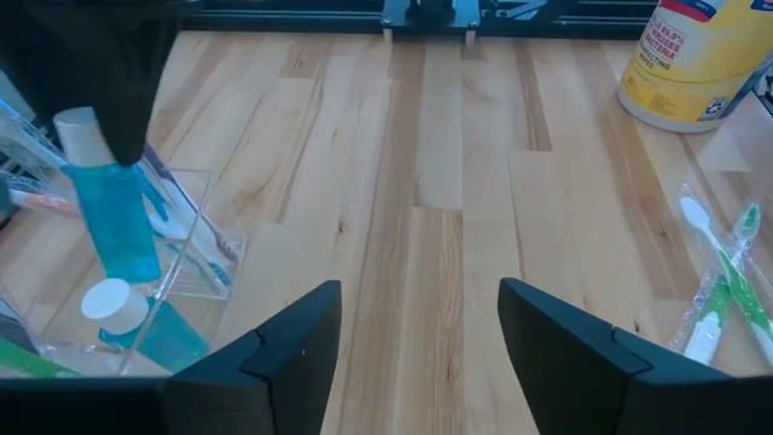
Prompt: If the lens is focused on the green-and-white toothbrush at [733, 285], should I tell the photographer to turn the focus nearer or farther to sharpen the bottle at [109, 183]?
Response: nearer

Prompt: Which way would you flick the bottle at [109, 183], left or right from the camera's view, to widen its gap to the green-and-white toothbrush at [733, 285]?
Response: left

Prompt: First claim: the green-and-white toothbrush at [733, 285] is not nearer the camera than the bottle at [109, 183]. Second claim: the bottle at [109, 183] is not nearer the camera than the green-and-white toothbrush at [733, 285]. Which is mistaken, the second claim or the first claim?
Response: the second claim

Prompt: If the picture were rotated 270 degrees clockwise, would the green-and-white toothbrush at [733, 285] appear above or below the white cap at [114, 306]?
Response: above

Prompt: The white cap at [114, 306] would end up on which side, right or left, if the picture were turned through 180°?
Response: right

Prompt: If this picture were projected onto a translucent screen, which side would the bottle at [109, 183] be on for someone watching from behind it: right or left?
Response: right

